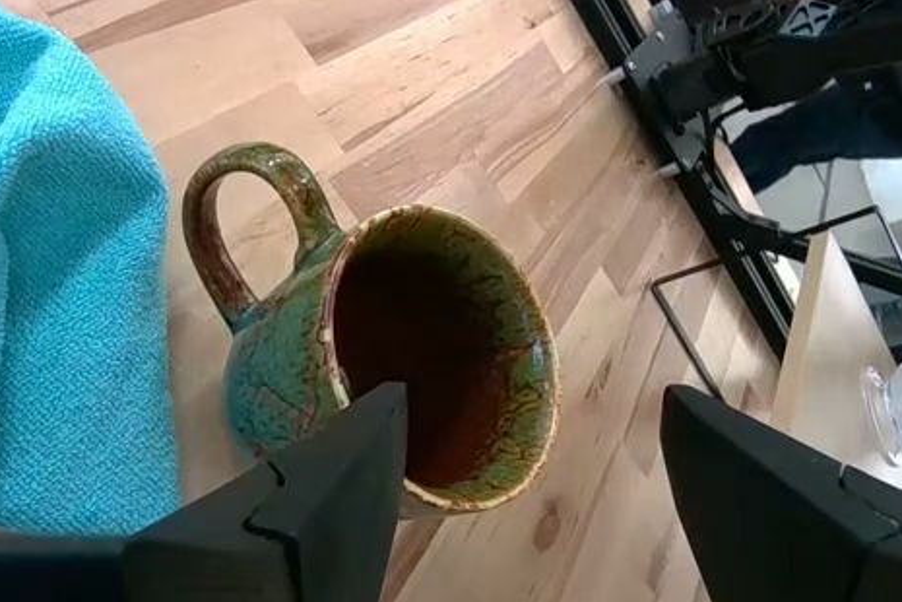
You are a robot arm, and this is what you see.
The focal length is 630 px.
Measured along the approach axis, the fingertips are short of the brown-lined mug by 14.7 centimeters.
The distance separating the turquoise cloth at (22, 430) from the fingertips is 18.0 centimeters.
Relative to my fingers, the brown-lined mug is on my left.
